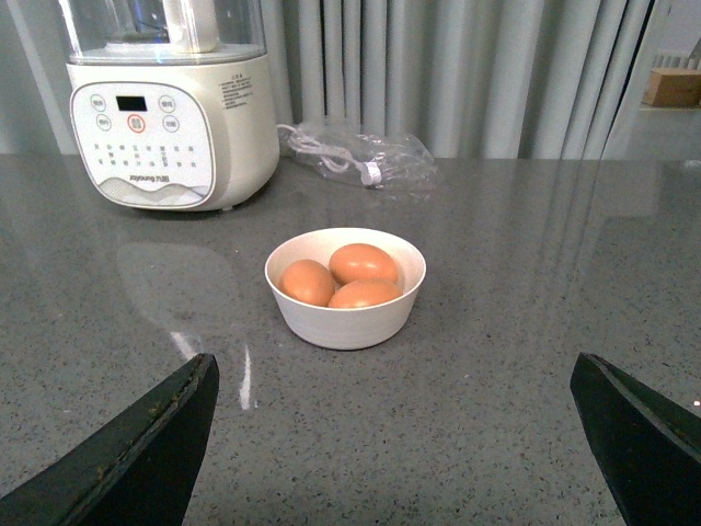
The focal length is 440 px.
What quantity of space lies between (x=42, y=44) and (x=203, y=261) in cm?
52.4

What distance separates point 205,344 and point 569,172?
60.0cm

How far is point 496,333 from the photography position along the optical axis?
332 mm

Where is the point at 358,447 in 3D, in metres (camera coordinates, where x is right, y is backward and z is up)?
(0.004, -0.244, -0.101)

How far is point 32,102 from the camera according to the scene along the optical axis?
72.9 cm

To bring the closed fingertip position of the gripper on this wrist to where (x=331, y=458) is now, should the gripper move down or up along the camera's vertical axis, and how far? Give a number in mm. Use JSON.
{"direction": "down", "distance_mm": 82}

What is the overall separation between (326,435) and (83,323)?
0.736 ft

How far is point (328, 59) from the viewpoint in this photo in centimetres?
64.7

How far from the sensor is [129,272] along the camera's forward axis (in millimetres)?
411

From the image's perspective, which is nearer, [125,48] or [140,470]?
[140,470]

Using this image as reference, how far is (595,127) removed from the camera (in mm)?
691

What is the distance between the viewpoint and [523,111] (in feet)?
2.245

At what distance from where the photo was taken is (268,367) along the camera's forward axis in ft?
0.983

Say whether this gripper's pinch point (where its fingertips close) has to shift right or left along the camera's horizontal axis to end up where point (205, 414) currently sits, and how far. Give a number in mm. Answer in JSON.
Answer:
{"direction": "left", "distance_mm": 40}

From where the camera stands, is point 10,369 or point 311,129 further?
point 311,129

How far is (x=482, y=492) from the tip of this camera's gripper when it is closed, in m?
0.161

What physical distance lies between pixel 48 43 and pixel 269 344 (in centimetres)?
66.9

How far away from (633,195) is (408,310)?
17.86 inches

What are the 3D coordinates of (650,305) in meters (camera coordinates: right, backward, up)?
(0.250, -0.362, -0.031)

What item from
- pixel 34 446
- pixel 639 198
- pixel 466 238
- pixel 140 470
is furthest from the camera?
pixel 639 198

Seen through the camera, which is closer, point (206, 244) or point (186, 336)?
point (186, 336)

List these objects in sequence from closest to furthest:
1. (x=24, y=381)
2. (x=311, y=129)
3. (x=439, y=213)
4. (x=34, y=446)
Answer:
1. (x=34, y=446)
2. (x=24, y=381)
3. (x=439, y=213)
4. (x=311, y=129)

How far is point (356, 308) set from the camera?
11.50 inches

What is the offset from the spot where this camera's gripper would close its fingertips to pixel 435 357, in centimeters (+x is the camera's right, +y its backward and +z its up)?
(5.1, -20.8, -4.1)

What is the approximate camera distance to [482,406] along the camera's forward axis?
0.883 ft

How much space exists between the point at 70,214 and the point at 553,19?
27.91 inches

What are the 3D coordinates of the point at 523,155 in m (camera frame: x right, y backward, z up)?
(0.291, -0.739, 0.193)
